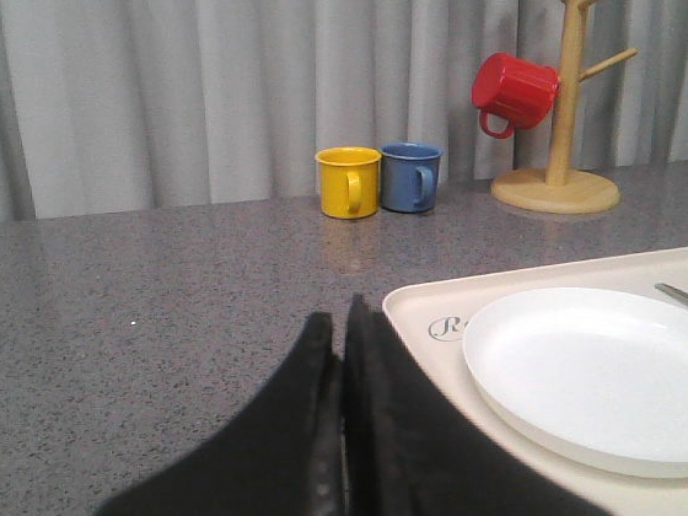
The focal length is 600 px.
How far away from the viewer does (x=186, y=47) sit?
2.254 ft

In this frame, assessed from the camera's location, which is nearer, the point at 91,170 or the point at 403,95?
the point at 91,170

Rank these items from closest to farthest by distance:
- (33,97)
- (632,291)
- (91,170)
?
(632,291)
(33,97)
(91,170)

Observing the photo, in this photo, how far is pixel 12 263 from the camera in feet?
1.972

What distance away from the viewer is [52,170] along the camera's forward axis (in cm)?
69.5

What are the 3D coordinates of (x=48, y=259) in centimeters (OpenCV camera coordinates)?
(-29.4, 0.1, 60.9)

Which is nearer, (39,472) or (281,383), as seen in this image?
(281,383)

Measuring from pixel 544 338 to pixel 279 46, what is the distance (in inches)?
18.42

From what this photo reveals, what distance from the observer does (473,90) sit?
720 millimetres

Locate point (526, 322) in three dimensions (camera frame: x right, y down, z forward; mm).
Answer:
(138, 48, 458)

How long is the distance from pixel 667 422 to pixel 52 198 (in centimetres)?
65.5

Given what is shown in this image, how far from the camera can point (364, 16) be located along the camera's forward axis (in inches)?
28.19

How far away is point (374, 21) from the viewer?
2.396 ft

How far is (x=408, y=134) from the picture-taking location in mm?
786

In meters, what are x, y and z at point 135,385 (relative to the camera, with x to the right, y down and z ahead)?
(-0.139, 0.085, 0.414)

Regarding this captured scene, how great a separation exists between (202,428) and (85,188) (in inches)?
17.63

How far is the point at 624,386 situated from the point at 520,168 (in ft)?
1.637

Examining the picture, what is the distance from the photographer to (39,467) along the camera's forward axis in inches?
13.63

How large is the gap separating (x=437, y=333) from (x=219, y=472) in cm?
40.3

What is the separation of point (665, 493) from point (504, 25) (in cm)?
60.9

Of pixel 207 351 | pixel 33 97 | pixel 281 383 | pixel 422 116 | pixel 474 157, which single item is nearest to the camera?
pixel 281 383

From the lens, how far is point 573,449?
32.5 cm

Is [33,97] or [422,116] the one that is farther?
[422,116]
